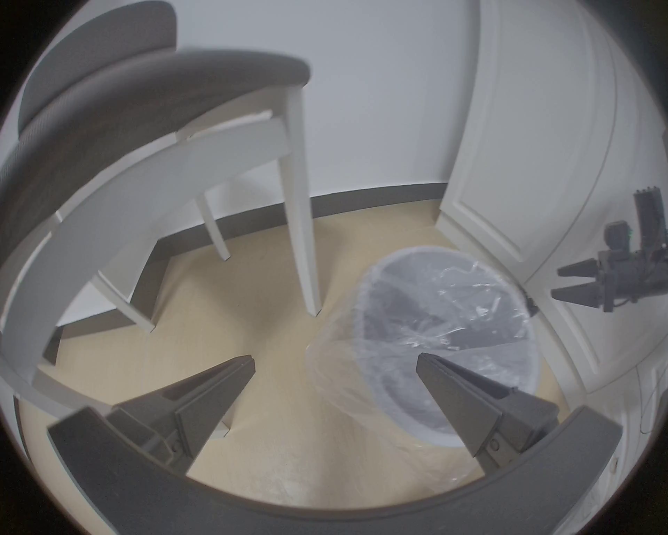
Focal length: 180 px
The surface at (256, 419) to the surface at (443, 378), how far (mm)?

379

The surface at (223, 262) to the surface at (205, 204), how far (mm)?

205

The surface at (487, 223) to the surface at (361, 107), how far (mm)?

536

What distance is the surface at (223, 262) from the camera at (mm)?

541

